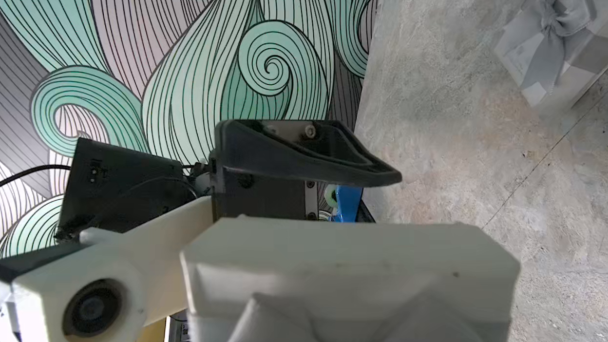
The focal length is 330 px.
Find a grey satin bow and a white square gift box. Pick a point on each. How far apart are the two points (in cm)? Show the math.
Grey satin bow: pixel (539, 14), depth ≈ 22.9 cm
White square gift box: pixel (578, 22), depth ≈ 20.3 cm
Offset in the image plane ≈ 1.9 cm
Depth offset = 22.9 − 20.3 = 2.6 cm
Straight-line distance = √(offset in the image plane² + depth offset²) = √(1.9² + 2.6²) = 3.2 cm
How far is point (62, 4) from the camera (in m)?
0.549
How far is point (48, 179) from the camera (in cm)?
65.0
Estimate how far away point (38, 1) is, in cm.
53.8
